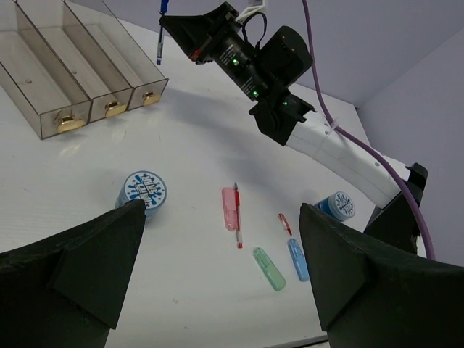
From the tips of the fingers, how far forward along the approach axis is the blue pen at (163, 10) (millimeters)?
430 mm

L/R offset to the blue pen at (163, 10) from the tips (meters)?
left by 0.112 m

